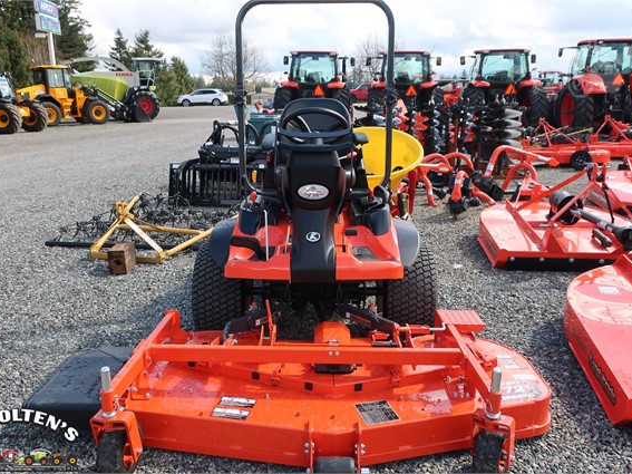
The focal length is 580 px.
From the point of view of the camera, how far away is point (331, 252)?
295cm

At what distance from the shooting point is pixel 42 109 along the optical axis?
61.3 feet

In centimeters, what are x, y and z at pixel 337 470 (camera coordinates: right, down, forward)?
(8, 89, 222)

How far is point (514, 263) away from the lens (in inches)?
193

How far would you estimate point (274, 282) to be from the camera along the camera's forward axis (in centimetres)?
325

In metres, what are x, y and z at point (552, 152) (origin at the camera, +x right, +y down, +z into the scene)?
(4.21, -1.51, 10.35)

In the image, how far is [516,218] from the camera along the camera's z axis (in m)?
5.64

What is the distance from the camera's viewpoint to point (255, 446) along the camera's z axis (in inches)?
94.0

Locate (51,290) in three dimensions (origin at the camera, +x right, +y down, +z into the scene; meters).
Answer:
(-2.12, 0.43, 4.61)

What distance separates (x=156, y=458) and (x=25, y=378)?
118 centimetres

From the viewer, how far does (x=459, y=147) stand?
411 inches

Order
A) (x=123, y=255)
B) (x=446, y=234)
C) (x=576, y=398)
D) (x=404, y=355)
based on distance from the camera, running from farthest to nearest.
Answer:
(x=446, y=234) > (x=123, y=255) > (x=576, y=398) > (x=404, y=355)

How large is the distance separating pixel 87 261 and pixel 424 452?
155 inches

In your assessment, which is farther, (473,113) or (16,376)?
(473,113)

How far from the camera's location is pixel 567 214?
523cm

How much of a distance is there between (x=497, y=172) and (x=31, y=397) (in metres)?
8.35

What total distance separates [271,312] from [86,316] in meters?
1.73

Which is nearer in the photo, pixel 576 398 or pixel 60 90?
pixel 576 398

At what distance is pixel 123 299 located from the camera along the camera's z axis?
4421 mm

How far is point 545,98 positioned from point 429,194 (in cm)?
807

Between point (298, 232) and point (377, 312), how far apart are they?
75 cm

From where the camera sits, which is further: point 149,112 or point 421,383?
point 149,112

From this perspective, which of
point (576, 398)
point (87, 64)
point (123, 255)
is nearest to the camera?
point (576, 398)
